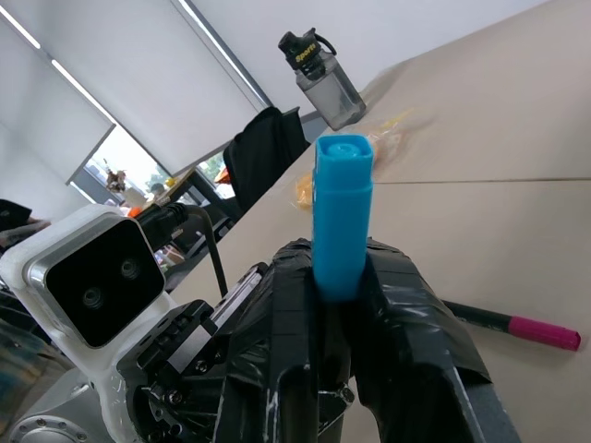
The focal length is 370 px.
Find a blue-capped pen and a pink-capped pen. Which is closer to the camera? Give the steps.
Blue-capped pen: pixel (342, 212), depth ≈ 6.7 cm
Pink-capped pen: pixel (512, 325), depth ≈ 20.9 cm
Compare the depths: 6.7 < 20.9
Closer to the camera: blue-capped pen
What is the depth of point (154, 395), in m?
0.127
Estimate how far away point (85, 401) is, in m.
0.172
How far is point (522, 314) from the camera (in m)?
0.214
